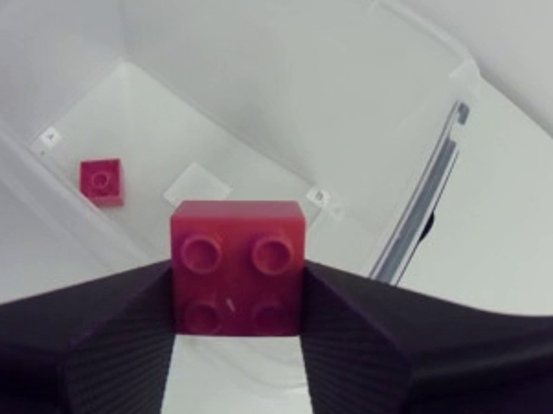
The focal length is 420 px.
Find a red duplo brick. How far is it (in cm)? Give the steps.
Pixel: (101, 181)
Edges: (101, 161), (101, 207)
Span in pixels = 207 - 161 = 46 px
True span ≈ 3.5 cm
Distance from the camera = focal length × true span / span in pixels = 420 × 3.5 / 46 = 32.0 cm
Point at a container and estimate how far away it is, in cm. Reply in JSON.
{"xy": [142, 35], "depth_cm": 33.9}
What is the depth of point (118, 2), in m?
0.32
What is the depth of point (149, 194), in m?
0.32
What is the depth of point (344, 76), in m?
0.24
